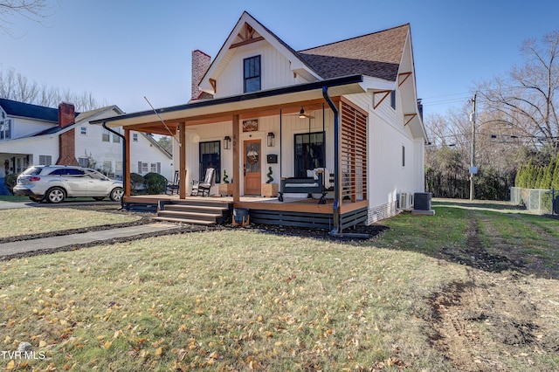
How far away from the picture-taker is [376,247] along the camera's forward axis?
584 centimetres

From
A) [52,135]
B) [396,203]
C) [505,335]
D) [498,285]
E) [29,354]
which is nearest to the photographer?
[29,354]

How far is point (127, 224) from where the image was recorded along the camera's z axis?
7.69m

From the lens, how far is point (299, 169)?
9.74 m

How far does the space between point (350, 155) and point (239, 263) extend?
202 inches

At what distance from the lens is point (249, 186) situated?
10.8 m

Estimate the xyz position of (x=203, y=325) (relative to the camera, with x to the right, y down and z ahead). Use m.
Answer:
(-0.69, 1.26, 2.79)

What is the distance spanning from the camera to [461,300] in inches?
143

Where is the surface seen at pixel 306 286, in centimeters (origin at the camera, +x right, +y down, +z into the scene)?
(32, 121, 369)

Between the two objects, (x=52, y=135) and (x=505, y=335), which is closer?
(x=505, y=335)

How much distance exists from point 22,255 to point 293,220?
16.8ft

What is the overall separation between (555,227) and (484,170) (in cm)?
1361

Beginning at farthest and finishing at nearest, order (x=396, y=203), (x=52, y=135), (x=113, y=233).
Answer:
(x=52, y=135)
(x=396, y=203)
(x=113, y=233)

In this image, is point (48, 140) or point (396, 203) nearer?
point (396, 203)

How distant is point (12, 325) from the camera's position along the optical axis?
2623mm

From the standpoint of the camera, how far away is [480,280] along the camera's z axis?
434 cm

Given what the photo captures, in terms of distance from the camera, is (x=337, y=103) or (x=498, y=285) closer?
(x=498, y=285)

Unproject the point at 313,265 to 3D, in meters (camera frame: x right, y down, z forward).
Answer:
(0.49, 1.16, 4.47)

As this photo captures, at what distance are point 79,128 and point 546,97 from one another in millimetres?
33367

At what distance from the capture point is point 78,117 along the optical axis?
24797mm

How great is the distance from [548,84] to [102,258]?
28.9 meters

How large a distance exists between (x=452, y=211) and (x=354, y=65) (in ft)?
26.1

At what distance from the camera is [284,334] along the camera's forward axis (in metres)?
2.71
